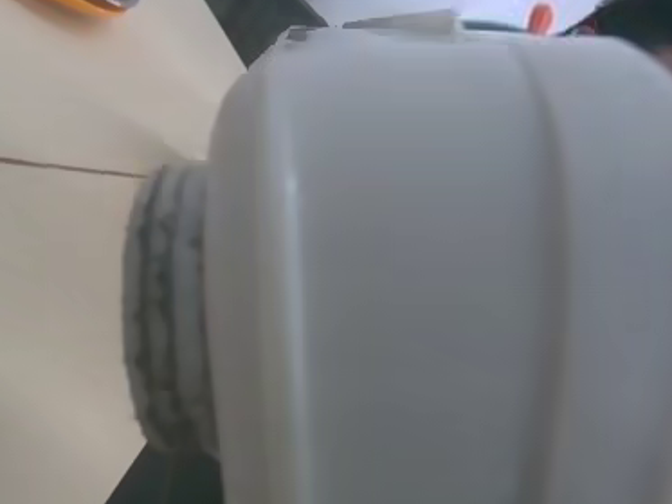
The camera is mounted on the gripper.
> Please report the distance between the lens and the point at column 161, row 488.
A) 6.2 cm
B) 4.3 cm
A) 6.2 cm
> Which lies at a shorter distance from the camera: the point at column 127, row 143 or the point at column 671, row 422?
A) the point at column 127, row 143
B) the point at column 671, row 422
B) the point at column 671, row 422
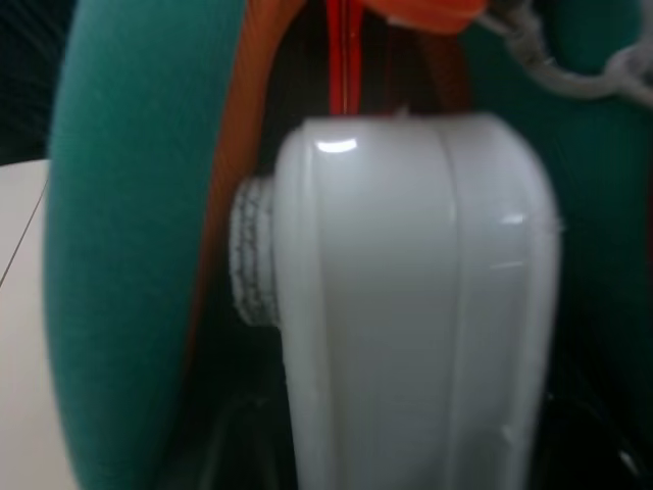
> Please report the distance between the lens and the point at column 375, row 457.
A) 5.7 cm
B) 9.3 cm
A) 5.7 cm
